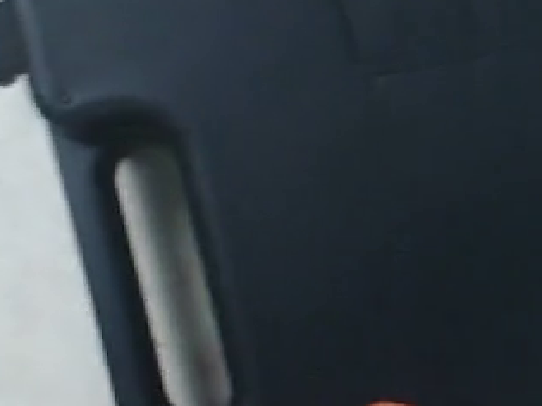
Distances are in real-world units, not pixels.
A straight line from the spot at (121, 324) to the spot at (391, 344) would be 3 inches long.
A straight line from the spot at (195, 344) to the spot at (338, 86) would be 4 inches long.
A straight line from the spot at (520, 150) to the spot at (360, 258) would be 2 inches long.
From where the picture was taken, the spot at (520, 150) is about 8 inches away.
